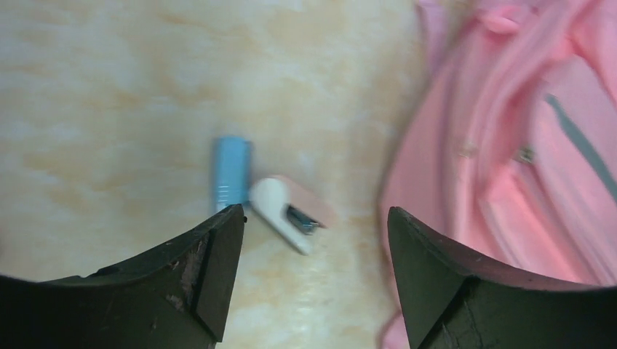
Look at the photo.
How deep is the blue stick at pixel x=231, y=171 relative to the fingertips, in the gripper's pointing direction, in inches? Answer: 2.6 in.
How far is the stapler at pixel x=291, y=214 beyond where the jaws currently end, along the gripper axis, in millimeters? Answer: 44 mm.
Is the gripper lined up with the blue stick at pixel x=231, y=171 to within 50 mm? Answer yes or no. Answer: No.
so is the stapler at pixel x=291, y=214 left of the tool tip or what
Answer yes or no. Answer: Yes.
